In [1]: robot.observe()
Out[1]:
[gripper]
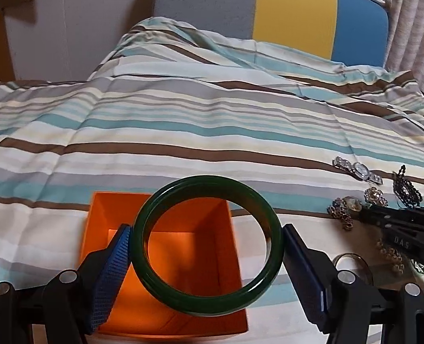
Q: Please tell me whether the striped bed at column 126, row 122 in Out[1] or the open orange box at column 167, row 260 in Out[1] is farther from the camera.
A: the striped bed
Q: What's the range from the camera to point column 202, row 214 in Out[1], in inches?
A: around 7.9in
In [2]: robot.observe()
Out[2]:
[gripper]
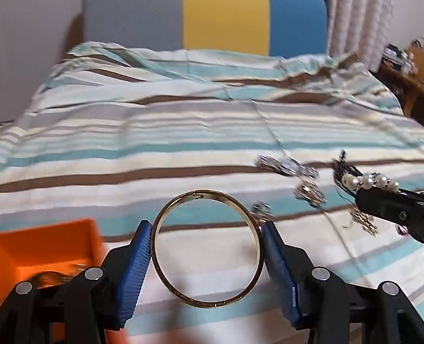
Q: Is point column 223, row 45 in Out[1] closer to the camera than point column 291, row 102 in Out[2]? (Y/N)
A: N
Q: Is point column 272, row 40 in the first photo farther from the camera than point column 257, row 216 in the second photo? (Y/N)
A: Y
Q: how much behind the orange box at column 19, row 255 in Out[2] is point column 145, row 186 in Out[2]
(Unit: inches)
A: around 4.7in
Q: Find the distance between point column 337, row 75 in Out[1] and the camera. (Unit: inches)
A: around 36.4in
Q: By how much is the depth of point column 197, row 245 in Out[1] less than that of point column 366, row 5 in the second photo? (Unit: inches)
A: 31.9in
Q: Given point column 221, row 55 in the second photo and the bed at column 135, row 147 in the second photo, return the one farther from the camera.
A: point column 221, row 55 in the second photo
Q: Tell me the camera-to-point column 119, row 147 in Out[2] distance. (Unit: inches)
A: around 12.9in
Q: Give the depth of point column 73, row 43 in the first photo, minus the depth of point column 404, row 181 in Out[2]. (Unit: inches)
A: 27.8in
